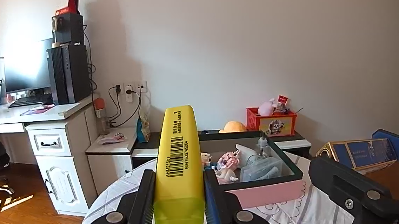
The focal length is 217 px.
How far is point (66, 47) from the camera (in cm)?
114.0
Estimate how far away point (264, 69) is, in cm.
150.0
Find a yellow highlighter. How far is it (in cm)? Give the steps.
Pixel: (178, 156)
Edge pixels: (155, 183), (203, 184)
Size in the image = √((203 - 155)² + (184 - 183)²) = 48 px
Physical size ≈ 2.5 cm
Depth = focal length × physical size / size in the image = 217 × 2.5 / 48 = 11.3 cm
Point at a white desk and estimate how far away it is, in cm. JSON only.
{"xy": [55, 128], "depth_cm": 106.1}
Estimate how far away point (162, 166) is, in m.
0.119
